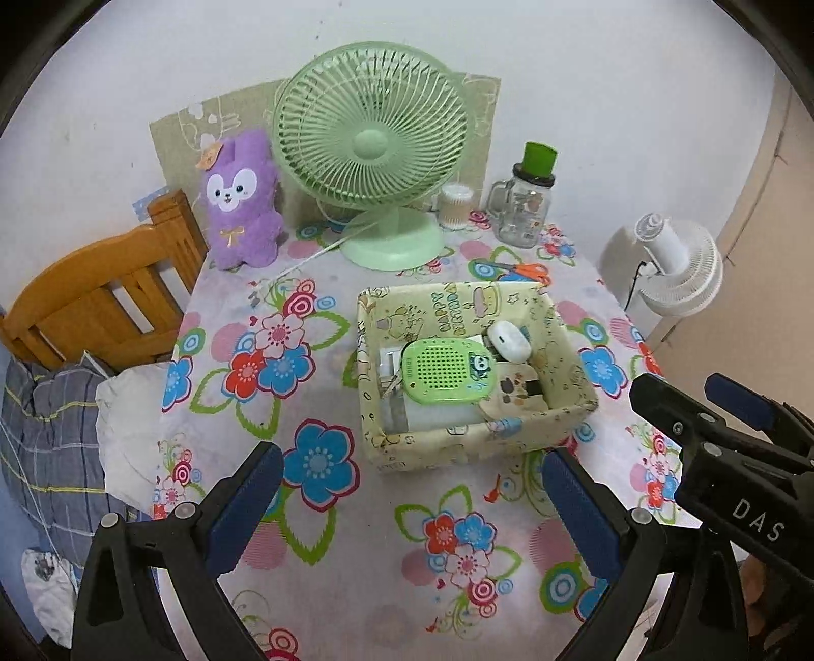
hey, quick one: which side does the purple plush need to scoot toward to be centred horizontally in the picture?
Right.

To place the green desk fan at the green panda-print perforated gadget, would a person move it down or up in the picture?
Down.

Which direction in the image, down or up, should the green panda-print perforated gadget be moved toward the purple plush?
Up.

